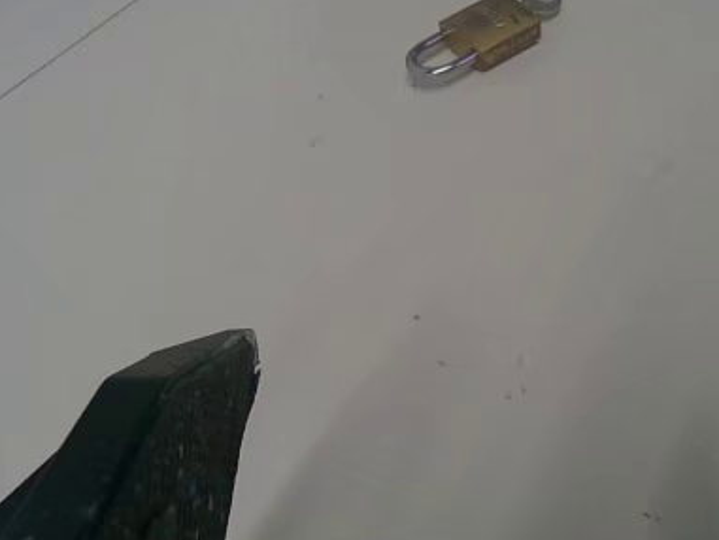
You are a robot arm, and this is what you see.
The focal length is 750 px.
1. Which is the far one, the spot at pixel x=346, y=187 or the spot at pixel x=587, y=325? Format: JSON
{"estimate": "spot at pixel x=346, y=187"}
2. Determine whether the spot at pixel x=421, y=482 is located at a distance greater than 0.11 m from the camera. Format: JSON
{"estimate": true}
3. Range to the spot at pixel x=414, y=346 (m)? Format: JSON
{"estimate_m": 0.168}
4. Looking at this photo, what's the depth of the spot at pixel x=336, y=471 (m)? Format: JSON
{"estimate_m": 0.153}
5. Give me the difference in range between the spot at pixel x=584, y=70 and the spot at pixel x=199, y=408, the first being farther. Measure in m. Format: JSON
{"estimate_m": 0.130}
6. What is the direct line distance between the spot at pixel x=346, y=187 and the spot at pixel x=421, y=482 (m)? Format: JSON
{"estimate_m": 0.089}
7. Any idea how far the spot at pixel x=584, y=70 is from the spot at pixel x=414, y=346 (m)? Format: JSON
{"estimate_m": 0.103}
